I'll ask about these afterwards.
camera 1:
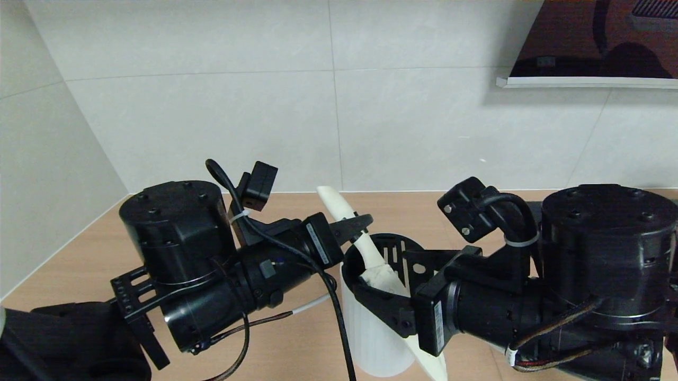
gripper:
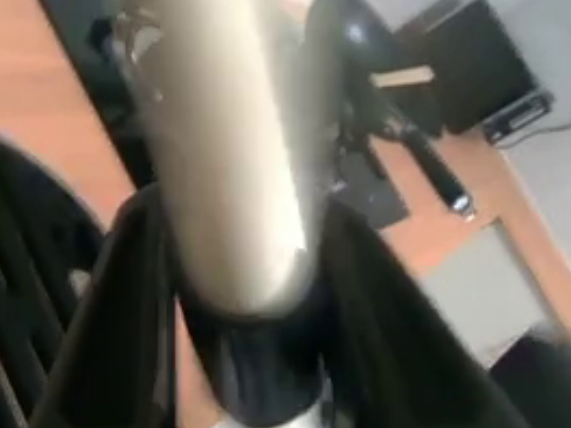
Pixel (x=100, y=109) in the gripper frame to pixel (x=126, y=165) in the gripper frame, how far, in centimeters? 6.4 centimetres
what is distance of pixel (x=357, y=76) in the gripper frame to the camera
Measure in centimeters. 96.6 centimetres
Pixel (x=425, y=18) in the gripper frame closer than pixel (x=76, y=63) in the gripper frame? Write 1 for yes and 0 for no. 0
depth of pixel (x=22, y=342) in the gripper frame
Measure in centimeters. 19.5 centimetres
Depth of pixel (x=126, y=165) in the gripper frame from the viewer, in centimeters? 66.0 centimetres
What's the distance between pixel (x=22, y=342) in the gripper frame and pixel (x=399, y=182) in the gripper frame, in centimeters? 116.3 centimetres
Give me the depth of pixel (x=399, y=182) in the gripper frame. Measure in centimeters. 132.1 centimetres
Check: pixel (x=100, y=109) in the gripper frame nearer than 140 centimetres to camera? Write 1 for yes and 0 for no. 1
